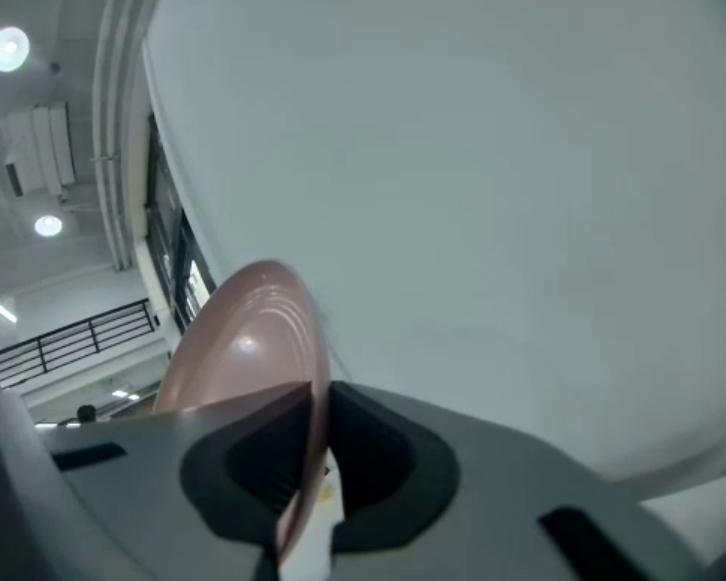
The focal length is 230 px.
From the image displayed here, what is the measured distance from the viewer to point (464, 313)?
1.080ft

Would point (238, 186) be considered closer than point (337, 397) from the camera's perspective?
No

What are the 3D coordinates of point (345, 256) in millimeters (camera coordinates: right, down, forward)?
(-33, -63, 418)

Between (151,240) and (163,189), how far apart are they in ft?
6.938

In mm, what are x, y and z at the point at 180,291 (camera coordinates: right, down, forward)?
(-2407, 54, 2427)

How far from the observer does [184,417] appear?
5.8 centimetres

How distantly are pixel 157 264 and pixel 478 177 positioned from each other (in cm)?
541.4

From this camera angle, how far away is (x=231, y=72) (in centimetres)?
40.4

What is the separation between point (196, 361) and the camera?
18.1 cm

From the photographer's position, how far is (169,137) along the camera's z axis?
0.744 m

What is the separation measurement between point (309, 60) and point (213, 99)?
45.6cm

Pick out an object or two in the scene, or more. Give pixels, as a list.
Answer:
- plate [252, 336]

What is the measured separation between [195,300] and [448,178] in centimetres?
276.2

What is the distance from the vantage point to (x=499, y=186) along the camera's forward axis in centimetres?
25.0

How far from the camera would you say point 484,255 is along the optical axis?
0.289 metres

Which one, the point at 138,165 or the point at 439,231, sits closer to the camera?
the point at 439,231

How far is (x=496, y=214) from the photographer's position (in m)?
0.264

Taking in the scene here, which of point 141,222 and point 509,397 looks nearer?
point 509,397
